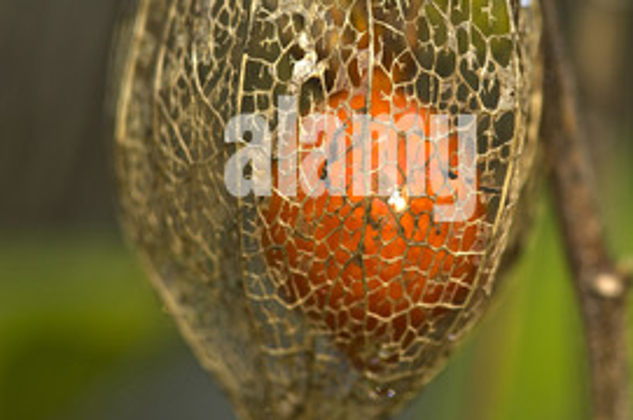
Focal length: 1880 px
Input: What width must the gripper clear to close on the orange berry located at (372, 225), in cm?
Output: 1.4
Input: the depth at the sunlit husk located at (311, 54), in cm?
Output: 12.4
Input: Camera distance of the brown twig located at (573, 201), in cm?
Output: 13.4
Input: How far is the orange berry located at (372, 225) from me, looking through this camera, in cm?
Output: 12.3
